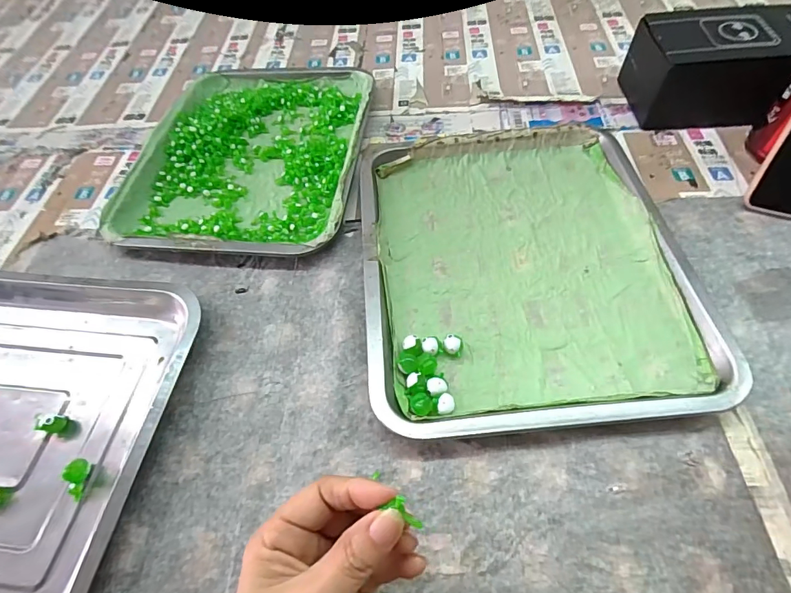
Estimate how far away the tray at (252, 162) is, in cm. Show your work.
Edges: (103, 210), (345, 210)
Real size ≈ 27.7 cm
Size in pixels = 345 - 103 = 242 px
Focal length ≈ 430 px
Distance from the camera = focal length × real size / size in pixels = 430 × 27.7 / 242 = 49.2 cm
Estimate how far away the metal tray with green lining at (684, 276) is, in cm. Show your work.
Edges: (367, 371), (752, 374)
Real size ≈ 33.5 cm
Size in pixels = √((752 - 367)² + (374 - 371)²) = 385 px
Distance from the camera = focal length × real size / size in pixels = 430 × 33.5 / 385 = 37.4 cm
